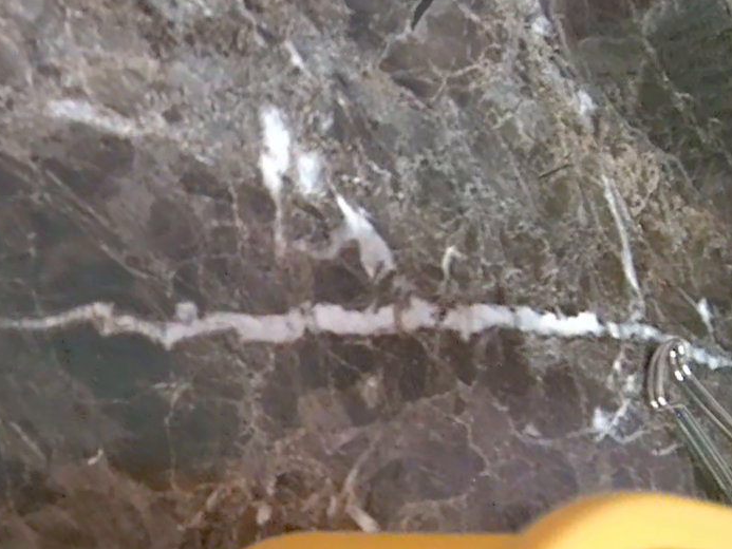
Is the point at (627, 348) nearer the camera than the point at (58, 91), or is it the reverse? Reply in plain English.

The point at (58, 91), I think.

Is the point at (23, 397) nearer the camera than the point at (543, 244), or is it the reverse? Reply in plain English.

The point at (23, 397), I think.

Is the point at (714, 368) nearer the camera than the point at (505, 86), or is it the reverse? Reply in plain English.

The point at (505, 86), I think.

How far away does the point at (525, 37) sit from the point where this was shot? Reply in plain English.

The point at (525, 37) sits about 21.7 cm away.

